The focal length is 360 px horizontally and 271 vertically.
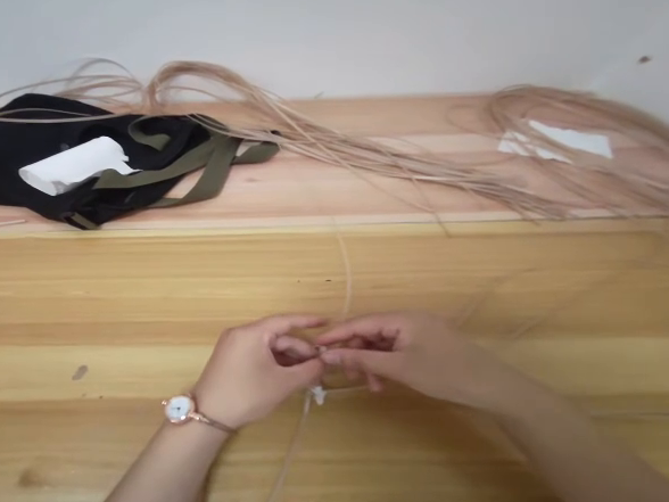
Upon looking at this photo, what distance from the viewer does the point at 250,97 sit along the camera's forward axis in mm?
560

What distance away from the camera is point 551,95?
0.712 metres

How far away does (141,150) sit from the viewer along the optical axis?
438mm

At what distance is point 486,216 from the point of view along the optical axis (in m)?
0.486

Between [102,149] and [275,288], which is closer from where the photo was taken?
[275,288]

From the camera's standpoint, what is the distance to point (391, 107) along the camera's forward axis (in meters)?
0.629

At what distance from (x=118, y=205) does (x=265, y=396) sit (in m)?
0.316

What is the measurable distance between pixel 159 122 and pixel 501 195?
0.466 m

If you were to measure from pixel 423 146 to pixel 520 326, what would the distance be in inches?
13.46

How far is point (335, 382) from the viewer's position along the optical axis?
287 mm

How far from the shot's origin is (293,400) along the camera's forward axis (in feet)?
0.931

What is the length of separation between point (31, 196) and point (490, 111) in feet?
2.269

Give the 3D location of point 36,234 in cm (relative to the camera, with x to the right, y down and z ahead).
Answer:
(-32.8, -2.5, 32.7)

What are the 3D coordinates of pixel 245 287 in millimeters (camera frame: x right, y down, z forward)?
(-86, 49, 347)

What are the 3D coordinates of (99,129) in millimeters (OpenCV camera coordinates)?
(-324, -231, 435)

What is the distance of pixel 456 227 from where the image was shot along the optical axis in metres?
0.464

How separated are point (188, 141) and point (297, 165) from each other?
158 millimetres

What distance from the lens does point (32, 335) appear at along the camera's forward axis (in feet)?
0.865

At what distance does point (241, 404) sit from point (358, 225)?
0.939 feet
